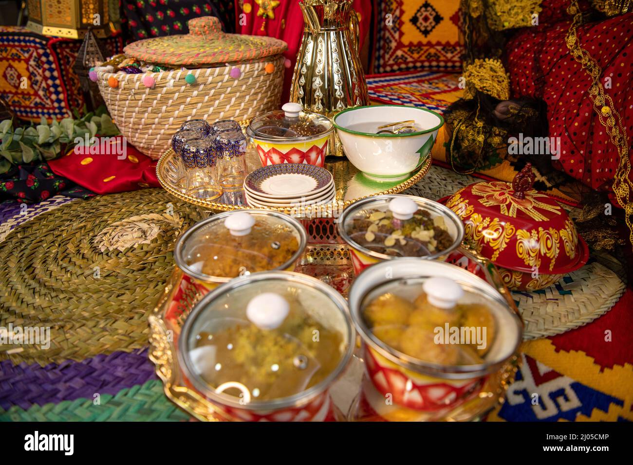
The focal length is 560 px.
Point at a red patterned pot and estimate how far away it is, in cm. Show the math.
Position in the image: (419, 374)
Opposite edges: (371, 266), (474, 402)
Apparent span = √((474 − 371)² + (402 − 266)²) = 171 px
True span ≈ 15.6 cm
Distance = focal length × true span ÷ apparent span = 560 × 15.6 ÷ 171 = 51.1 cm
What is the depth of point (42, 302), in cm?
72.1
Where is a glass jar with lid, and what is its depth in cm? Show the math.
Position in the image: (268, 347)
Opposite edges: (179, 360), (354, 336)
Apparent span = √((354 − 179)² + (360 − 336)²) = 177 px
True span ≈ 15.8 cm
Distance = focal length × true span ÷ apparent span = 560 × 15.8 ÷ 177 = 50.0 cm
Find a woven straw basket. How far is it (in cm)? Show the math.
Position in the image: (198, 96)
Opposite edges: (108, 110), (283, 57)
Apparent span = √((283 − 108)² + (110 − 57)²) = 183 px
True span ≈ 31.1 cm
Distance = focal length × true span ÷ apparent span = 560 × 31.1 ÷ 183 = 95.2 cm
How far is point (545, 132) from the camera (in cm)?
92.4
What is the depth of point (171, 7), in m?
1.26
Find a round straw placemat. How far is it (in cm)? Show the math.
Position in the image: (550, 300)
Opposite edges: (424, 176), (595, 317)
Apparent span = √((595 − 424)² + (317 − 176)²) = 222 px
True span ≈ 28.6 cm
Distance = focal length × true span ÷ apparent span = 560 × 28.6 ÷ 222 = 72.1 cm
